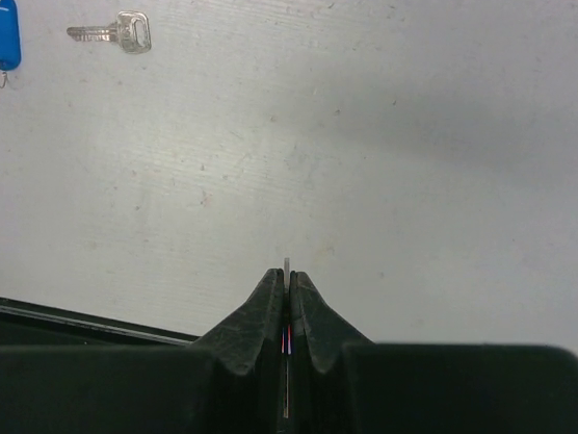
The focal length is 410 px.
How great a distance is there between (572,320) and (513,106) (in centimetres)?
19.0

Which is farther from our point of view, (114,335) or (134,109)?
(114,335)

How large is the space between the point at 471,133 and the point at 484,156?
0.020 m

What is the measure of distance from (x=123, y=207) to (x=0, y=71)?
0.118 m

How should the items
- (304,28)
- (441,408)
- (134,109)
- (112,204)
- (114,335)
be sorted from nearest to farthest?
(441,408) → (304,28) → (134,109) → (112,204) → (114,335)

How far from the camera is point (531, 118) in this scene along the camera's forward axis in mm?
272

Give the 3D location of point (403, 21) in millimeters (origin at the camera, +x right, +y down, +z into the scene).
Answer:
(71, -121, 255)

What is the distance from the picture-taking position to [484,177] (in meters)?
0.289

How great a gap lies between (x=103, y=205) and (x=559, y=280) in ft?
1.178

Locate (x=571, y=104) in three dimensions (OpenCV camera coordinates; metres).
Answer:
(0.188, -0.075, 0.268)

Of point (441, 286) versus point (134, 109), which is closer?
point (134, 109)

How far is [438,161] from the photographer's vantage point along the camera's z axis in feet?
0.939

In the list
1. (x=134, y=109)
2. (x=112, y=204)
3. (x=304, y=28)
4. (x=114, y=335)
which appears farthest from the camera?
(x=114, y=335)

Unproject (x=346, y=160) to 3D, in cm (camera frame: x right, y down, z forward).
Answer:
(4.1, -3.9, 28.8)

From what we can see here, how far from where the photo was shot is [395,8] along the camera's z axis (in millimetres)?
252

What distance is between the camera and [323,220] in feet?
1.004

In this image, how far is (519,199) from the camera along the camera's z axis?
0.294 meters

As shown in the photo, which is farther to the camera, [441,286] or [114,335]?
[114,335]

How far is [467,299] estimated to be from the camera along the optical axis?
1.072 feet

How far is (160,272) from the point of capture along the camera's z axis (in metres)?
0.328

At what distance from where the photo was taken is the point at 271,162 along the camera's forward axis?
0.291m

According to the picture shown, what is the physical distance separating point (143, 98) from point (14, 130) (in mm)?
99
